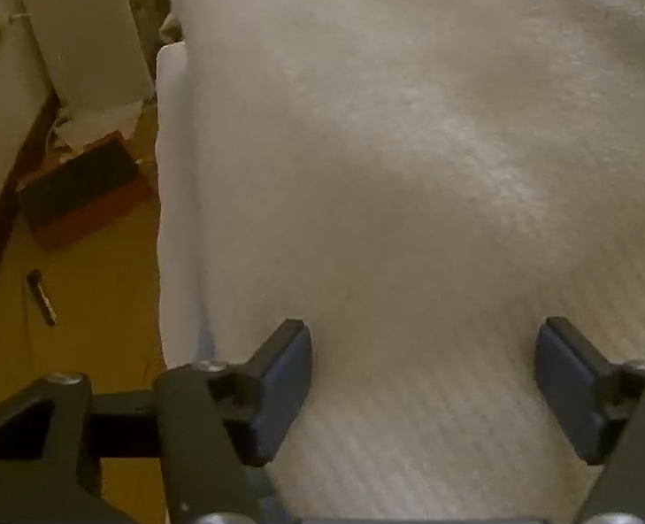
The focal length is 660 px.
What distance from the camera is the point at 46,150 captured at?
1.367m

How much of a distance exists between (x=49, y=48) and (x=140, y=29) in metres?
0.220

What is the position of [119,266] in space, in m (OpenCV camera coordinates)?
(-0.354, 0.015, 1.105)

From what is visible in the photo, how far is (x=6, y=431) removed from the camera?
0.080 metres

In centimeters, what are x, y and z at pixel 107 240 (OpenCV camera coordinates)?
(-39.1, -3.1, 115.1)

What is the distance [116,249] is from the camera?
1134mm

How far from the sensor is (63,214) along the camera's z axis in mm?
1135

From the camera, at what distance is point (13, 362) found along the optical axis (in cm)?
102.6

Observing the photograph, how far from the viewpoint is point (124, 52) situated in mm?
1370

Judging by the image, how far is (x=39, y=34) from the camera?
52.05 inches

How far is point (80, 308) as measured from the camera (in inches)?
41.88

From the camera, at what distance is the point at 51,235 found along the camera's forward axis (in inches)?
44.94

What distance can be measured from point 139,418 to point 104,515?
27 millimetres

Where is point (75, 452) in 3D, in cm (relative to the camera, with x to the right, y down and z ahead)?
(-3.0, 2.4, 7.4)
